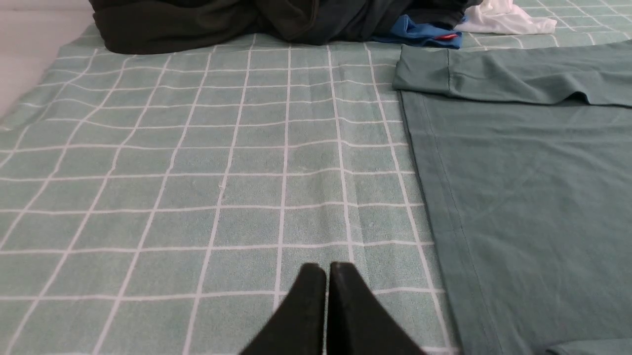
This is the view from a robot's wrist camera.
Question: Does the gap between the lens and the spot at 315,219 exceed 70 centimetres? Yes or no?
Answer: No

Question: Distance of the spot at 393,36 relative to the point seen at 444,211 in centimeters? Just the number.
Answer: 32

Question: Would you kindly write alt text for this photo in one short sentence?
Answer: A black gripper reaches over a green and white checked cloth with a plain dark green fabric on the right.

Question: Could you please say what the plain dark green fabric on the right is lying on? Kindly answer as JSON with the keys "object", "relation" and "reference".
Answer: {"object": "plain dark green fabric", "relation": "on", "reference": "green and white checked cloth"}

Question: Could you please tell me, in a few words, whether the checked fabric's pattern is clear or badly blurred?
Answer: Clear, not badly blurred

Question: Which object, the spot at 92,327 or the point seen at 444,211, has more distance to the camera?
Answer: point seen at 444,211

